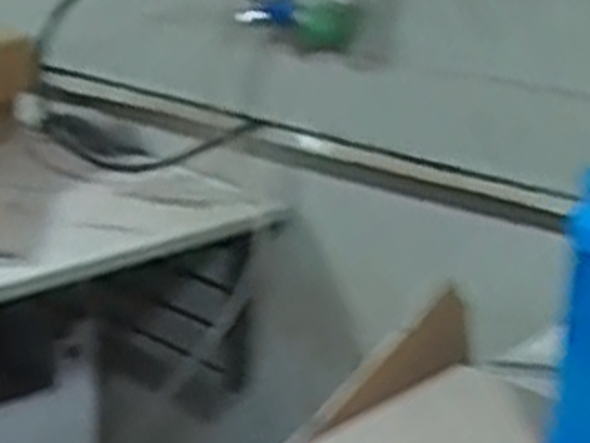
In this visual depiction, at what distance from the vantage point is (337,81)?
1397 mm

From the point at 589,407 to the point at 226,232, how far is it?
71.2 cm

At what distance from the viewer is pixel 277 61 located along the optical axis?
1380mm

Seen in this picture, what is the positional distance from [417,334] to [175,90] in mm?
789

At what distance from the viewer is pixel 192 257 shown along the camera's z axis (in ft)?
4.757

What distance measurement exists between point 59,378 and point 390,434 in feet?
3.415

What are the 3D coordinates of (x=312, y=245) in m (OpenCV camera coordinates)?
(0.022, 0.031, 1.486)

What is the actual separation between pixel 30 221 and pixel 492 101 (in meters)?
0.623

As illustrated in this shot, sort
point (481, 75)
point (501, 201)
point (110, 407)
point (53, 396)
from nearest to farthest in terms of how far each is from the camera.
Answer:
point (481, 75)
point (501, 201)
point (110, 407)
point (53, 396)

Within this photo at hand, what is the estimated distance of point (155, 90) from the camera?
173.4 cm

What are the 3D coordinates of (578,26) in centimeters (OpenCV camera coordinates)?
(29.6, -20.3, 122.6)

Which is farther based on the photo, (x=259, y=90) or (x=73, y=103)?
(x=73, y=103)

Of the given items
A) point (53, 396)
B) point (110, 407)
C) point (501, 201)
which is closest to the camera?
point (501, 201)

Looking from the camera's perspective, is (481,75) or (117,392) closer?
(481,75)

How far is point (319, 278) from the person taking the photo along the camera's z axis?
1.498 m

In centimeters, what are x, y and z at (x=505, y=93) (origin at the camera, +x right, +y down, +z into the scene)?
(23.7, -14.3, 131.0)

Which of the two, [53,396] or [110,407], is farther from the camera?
[53,396]

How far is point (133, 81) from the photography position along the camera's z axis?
66.39 inches

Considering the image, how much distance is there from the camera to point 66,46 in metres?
1.540

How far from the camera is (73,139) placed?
1779mm

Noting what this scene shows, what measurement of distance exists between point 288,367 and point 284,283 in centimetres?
12.7

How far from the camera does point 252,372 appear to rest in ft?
5.087

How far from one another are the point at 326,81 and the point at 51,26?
368 millimetres
